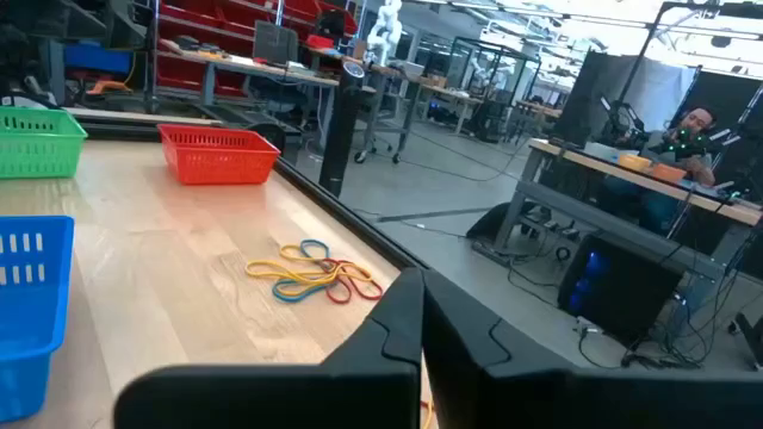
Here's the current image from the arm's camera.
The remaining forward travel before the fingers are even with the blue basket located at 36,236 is 6 in.
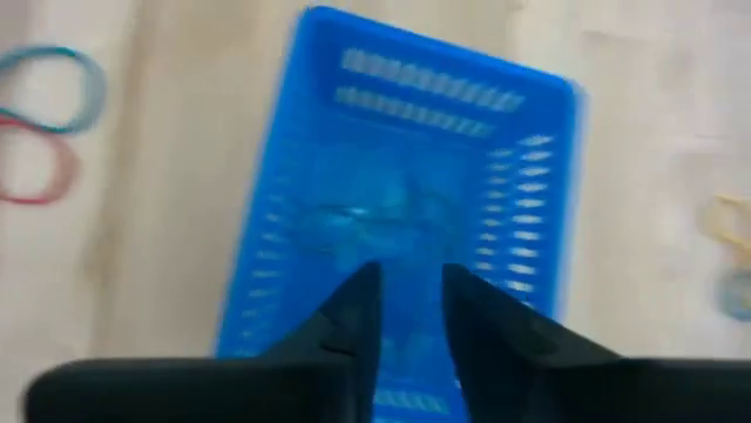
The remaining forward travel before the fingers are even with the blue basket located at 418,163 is 4 in.
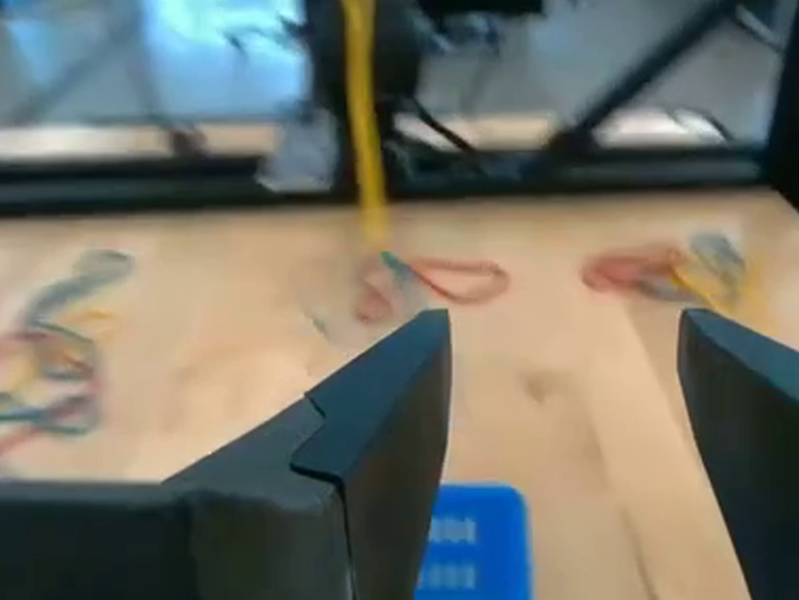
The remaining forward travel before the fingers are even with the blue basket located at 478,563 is 5 in.
